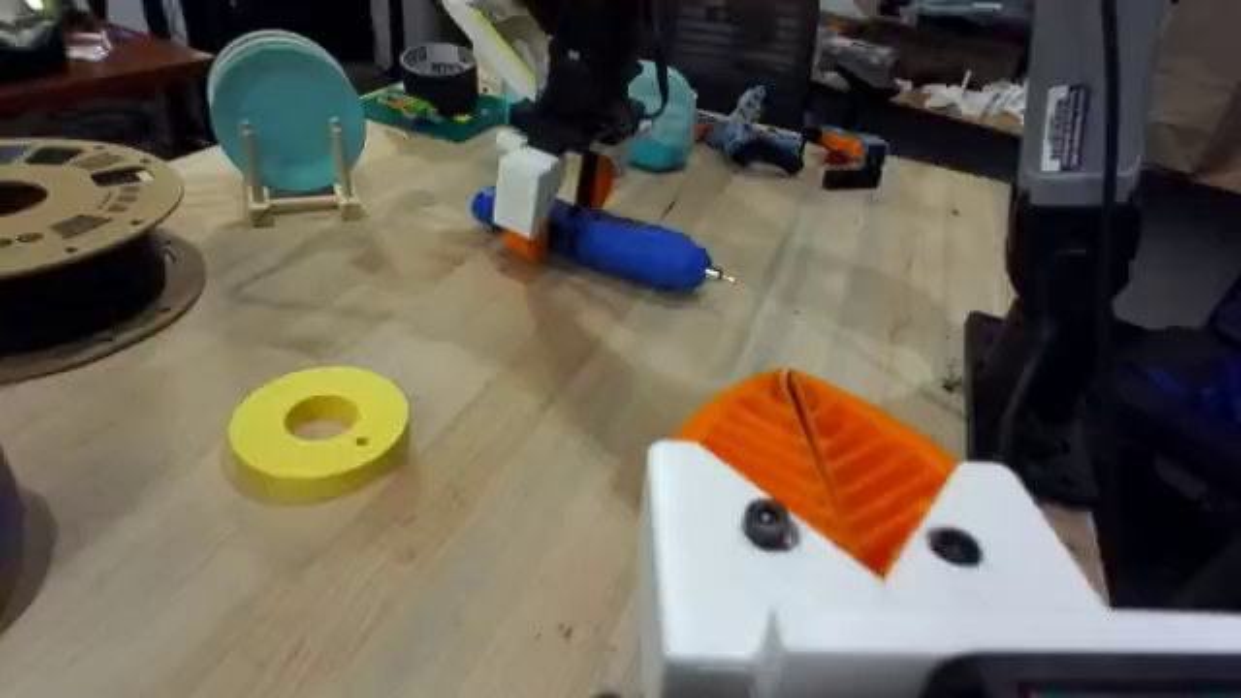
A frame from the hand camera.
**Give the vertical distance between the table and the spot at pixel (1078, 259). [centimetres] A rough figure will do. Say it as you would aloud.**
Twelve centimetres

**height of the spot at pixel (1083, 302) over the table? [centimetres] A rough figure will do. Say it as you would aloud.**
Ten centimetres

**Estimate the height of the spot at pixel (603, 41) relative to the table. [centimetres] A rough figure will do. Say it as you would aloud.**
Eighteen centimetres

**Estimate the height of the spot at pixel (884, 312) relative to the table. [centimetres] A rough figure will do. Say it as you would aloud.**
Zero centimetres

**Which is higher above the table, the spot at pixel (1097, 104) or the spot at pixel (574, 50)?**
The spot at pixel (1097, 104)

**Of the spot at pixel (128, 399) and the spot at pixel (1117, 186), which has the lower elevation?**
The spot at pixel (128, 399)

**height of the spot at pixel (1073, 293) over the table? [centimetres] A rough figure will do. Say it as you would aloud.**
Ten centimetres

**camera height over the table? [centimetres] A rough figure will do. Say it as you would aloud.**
Twenty-eight centimetres

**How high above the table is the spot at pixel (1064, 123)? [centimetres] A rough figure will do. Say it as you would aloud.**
Nineteen centimetres

